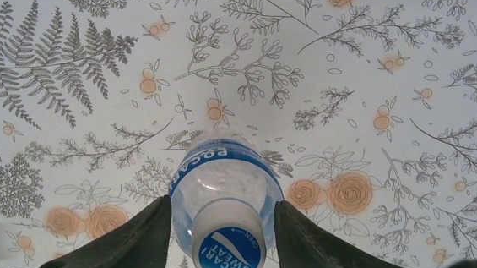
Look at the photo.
**What's the along-axis gap between the gripper tips and the blue-labelled bottle at 225,182 in inches?**
Along the gripper's pointing direction, the blue-labelled bottle at 225,182 lies ahead of the fingertips by 0.5 inches.

**The blue-printed cap at 232,252: nearer than 2 inches to the end effector's fingertips? (Y/N)**
Y

